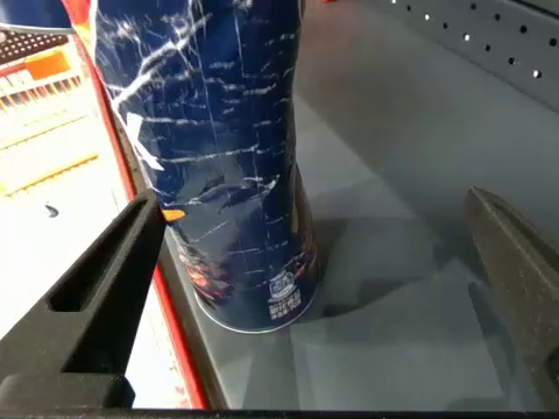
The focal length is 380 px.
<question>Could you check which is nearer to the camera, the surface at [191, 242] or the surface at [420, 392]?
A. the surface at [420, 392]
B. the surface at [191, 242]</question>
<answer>B.</answer>
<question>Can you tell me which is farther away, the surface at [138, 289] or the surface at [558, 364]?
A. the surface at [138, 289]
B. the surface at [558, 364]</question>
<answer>A.</answer>
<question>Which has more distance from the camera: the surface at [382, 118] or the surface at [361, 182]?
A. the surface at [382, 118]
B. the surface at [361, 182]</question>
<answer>A.</answer>
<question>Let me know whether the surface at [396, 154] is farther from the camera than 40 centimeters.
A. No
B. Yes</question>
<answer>A.</answer>
